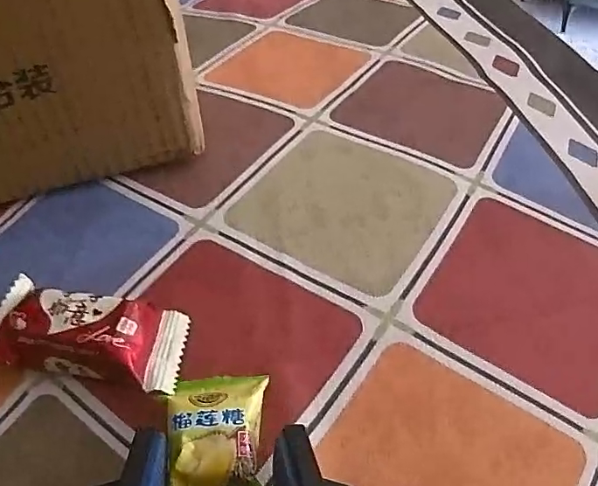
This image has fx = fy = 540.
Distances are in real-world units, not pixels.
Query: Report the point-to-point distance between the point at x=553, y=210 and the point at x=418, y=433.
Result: 10.5 centimeters
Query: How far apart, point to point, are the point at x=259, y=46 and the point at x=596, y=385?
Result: 23.6 centimeters
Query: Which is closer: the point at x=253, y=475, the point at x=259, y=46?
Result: the point at x=253, y=475
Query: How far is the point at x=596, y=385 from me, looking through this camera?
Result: 13.8 centimeters
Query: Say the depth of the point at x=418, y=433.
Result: 13.2 centimeters
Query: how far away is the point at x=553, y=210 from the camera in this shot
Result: 18.8 centimeters
